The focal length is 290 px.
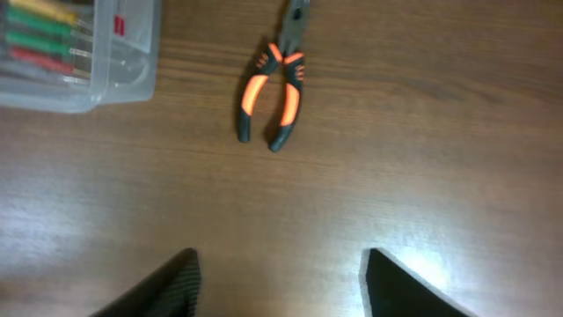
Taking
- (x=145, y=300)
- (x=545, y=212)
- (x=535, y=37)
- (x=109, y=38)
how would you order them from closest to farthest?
(x=145, y=300), (x=109, y=38), (x=535, y=37), (x=545, y=212)

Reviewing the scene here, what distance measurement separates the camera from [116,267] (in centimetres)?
31.4

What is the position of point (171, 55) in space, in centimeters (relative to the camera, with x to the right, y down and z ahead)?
(-10.4, -9.9, 27.5)

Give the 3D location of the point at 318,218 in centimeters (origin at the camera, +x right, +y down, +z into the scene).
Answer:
(4.1, 6.3, 29.2)

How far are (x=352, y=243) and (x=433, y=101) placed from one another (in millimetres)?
160

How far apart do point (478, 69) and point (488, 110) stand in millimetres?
40

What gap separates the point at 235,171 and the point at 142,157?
0.097 m

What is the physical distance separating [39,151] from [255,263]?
0.257m

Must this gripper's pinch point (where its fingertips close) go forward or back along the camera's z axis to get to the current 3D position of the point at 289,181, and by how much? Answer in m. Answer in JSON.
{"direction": "forward", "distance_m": 0.193}

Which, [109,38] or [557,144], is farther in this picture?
[557,144]

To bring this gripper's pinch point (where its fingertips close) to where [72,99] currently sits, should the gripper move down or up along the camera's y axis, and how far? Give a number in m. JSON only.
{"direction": "up", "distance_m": 0.072}

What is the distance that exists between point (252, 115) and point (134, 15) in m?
0.125

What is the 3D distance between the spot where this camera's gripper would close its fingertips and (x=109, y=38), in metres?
0.181

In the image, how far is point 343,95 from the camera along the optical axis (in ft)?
0.891

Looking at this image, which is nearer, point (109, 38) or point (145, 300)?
point (145, 300)

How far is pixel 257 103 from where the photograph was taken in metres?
0.277

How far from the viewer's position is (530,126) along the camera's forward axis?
0.875 feet

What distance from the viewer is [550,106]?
26.3 cm

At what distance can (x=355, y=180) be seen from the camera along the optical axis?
0.931ft

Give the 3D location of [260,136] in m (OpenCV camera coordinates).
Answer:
(-0.018, -0.021, 0.282)

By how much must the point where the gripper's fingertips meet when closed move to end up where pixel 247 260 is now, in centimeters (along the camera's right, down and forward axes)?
(-3.3, 7.4, 20.9)

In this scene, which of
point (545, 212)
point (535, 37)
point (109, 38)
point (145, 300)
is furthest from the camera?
point (545, 212)

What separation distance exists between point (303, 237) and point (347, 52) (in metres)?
0.187

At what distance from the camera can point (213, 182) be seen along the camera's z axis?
11.50 inches

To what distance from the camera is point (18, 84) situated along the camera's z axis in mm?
198

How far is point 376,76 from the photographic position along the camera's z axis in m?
0.267
